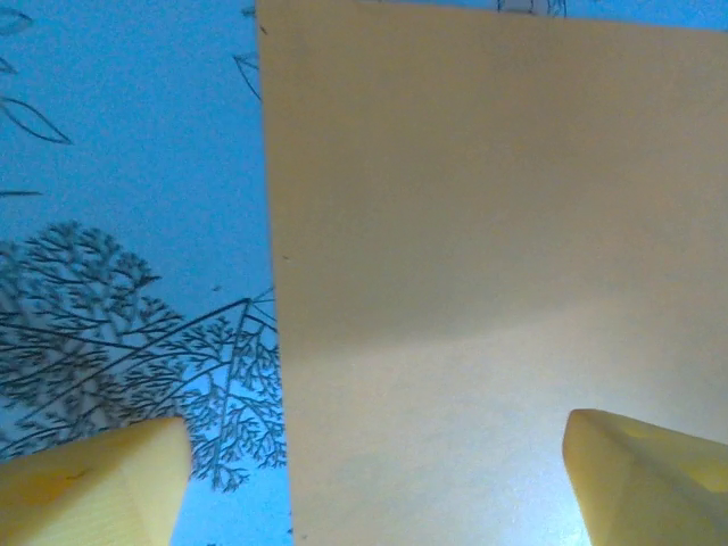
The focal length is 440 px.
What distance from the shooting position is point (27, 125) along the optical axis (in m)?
0.073

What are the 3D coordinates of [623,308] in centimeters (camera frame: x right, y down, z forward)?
(7.3, 1.0, 12.5)

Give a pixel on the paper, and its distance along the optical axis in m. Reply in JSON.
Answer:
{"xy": [489, 228], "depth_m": 0.104}

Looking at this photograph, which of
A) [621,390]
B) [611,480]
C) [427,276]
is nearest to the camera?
[611,480]

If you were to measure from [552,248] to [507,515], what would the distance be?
8.5cm

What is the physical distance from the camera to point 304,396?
10.3 cm

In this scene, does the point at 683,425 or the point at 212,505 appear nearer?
the point at 212,505

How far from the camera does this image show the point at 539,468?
134 millimetres

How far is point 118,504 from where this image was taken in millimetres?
70

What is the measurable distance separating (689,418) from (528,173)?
112 mm

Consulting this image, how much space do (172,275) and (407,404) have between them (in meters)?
0.064

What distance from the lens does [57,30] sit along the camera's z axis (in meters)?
0.070

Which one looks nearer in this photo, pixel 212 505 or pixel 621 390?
pixel 212 505

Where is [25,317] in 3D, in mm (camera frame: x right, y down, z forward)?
(-63, 8, 81)

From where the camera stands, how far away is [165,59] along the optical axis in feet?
0.248

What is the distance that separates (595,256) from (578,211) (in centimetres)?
1.5

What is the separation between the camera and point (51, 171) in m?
0.075

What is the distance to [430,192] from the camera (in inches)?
3.83
